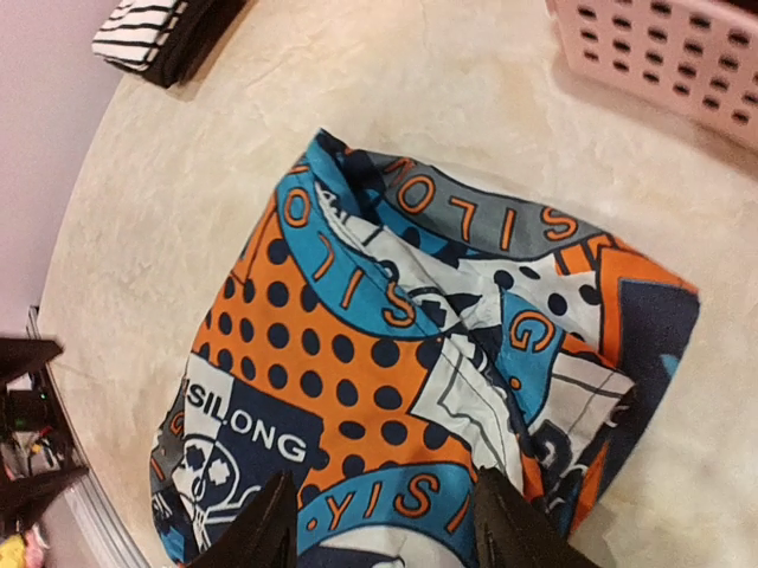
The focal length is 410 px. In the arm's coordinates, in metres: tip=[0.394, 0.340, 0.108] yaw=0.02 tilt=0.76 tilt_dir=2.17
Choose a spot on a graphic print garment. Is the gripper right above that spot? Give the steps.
Graphic print garment: pixel (411, 330)
Spot straight below the gripper: (468, 435)
Gap right in the image ≈ -0.020 m
Gap up in the image ≈ 0.045 m
Image right, in the arm's axes = (cos(yaw), sin(yaw)) = (cos(0.02), sin(0.02)) = (1.000, 0.020)
Image up, in the arm's axes = (-sin(yaw), cos(yaw)) = (-0.020, 1.000)
Move = gap right × image right + gap up × image up = -0.020 × (1.000, 0.020) + 0.045 × (-0.020, 1.000) = (-0.021, 0.045) m
Goal = tip + move = (0.394, 0.340) + (-0.021, 0.045) = (0.373, 0.385) m
Length of the move = √((-0.021)² + 0.045²) = 0.050 m
Lined up (within 0.02 m)? 0.050 ≥ 0.02, so no
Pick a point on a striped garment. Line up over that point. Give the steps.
Striped garment: pixel (130, 40)
Spot straight below the gripper: (468, 435)
Gap right in the image ≈ -0.281 m
Gap up in the image ≈ 0.330 m
Image right, in the arm's axes = (cos(yaw), sin(yaw)) = (cos(0.02), sin(0.02)) = (1.000, 0.020)
Image up, in the arm's axes = (-sin(yaw), cos(yaw)) = (-0.020, 1.000)
Move = gap right × image right + gap up × image up = -0.281 × (1.000, 0.020) + 0.330 × (-0.020, 1.000) = (-0.288, 0.324) m
Goal = tip + move = (0.394, 0.340) + (-0.288, 0.324) = (0.106, 0.664) m
Length of the move = √((-0.288)² + 0.324²) = 0.433 m
Already lined up (within 0.02 m)? 0.433 ≥ 0.02, so no
